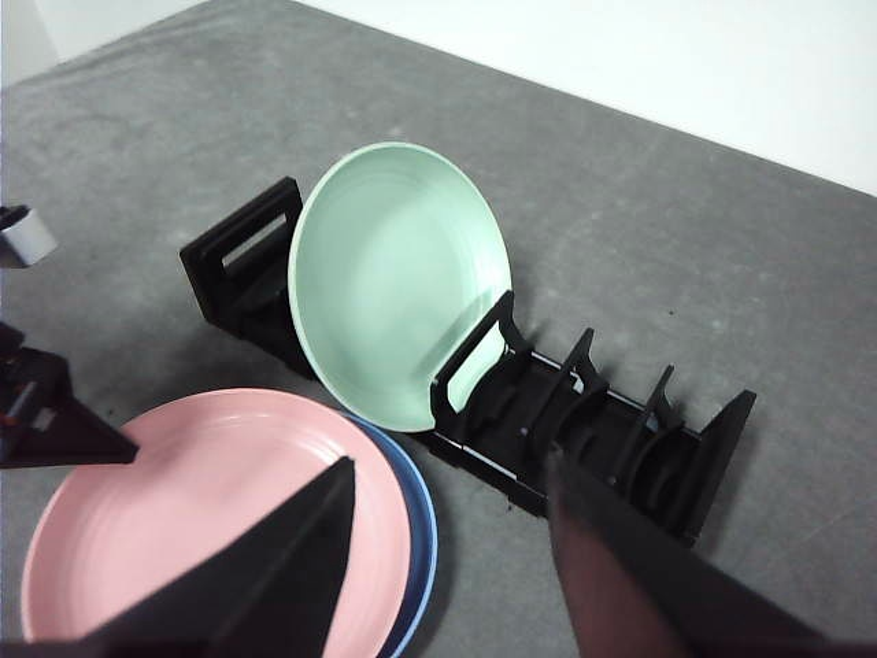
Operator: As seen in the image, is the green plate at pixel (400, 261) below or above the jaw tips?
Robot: In the image, the green plate at pixel (400, 261) is above the jaw tips.
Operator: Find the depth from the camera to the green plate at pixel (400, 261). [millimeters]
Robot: Roughly 449 millimetres from the viewpoint.
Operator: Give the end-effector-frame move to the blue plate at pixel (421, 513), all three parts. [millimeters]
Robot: Estimate: 19 millimetres to the left, 183 millimetres down and 223 millimetres forward.
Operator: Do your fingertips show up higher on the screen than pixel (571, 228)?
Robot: No.
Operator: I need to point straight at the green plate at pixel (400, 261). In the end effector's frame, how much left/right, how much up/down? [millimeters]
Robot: The in-plane displacement from the gripper axis to the green plate at pixel (400, 261) amounts to 36 millimetres to the left and 45 millimetres down.
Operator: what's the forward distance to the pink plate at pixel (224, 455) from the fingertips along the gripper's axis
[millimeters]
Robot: Roughly 257 millimetres ahead of the tips.
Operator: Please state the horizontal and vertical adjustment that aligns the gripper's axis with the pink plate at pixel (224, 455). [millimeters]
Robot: The alignment correction needed for the pink plate at pixel (224, 455) in the gripper's frame is 153 millimetres to the left and 162 millimetres down.
